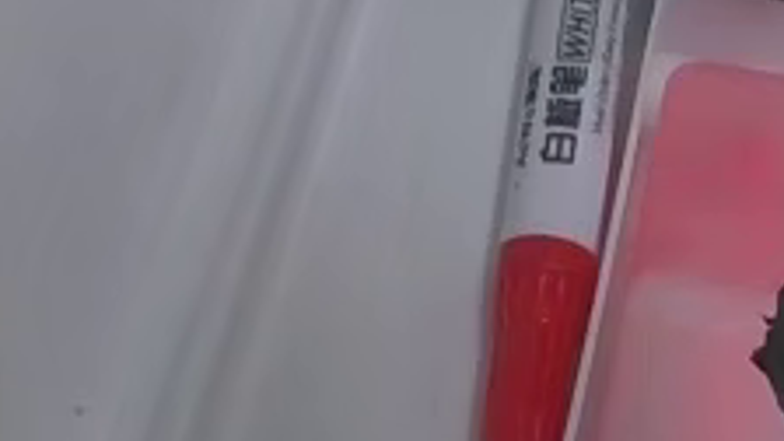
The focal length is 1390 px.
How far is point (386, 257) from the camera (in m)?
0.200
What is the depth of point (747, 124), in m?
0.189
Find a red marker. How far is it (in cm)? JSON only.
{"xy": [575, 26], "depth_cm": 20.1}
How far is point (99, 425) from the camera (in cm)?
17.8
